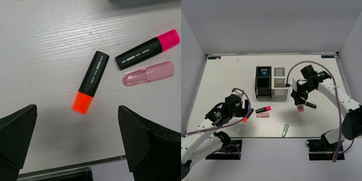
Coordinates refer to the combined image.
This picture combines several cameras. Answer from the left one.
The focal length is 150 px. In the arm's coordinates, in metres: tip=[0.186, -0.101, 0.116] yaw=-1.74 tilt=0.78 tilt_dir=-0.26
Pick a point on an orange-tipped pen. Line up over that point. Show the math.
Orange-tipped pen: pixel (89, 81)
Spot straight below the gripper: (74, 95)
Error right in the image ≈ 0.024 m
Error up in the image ≈ 0.024 m
Image right, in the arm's axes = (cos(yaw), sin(yaw)) = (cos(-1.74), sin(-1.74)) = (-0.168, -0.986)
Image up, in the arm's axes = (-sin(yaw), cos(yaw)) = (0.986, -0.168)
Move = error right × image right + error up × image up = 0.024 × (-0.168, -0.986) + 0.024 × (0.986, -0.168) = (0.020, -0.028) m
Target = tip + move = (0.186, -0.101) + (0.020, -0.028) = (0.206, -0.129) m
Length of the move = √(0.020² + (-0.028)²) = 0.034 m
Lined up already (within 0.02 m)? 0.034 ≥ 0.02, so no
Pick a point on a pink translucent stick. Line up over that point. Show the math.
Pink translucent stick: pixel (147, 74)
Spot straight below the gripper: (74, 95)
Error right in the image ≈ 0.122 m
Error up in the image ≈ 0.036 m
Image right, in the arm's axes = (cos(yaw), sin(yaw)) = (cos(-1.74), sin(-1.74)) = (-0.168, -0.986)
Image up, in the arm's axes = (-sin(yaw), cos(yaw)) = (0.986, -0.168)
Move = error right × image right + error up × image up = 0.122 × (-0.168, -0.986) + 0.036 × (0.986, -0.168) = (0.015, -0.126) m
Target = tip + move = (0.186, -0.101) + (0.015, -0.126) = (0.201, -0.227) m
Length of the move = √(0.015² + (-0.126)²) = 0.127 m
Lined up already (within 0.02 m)? 0.127 ≥ 0.02, so no
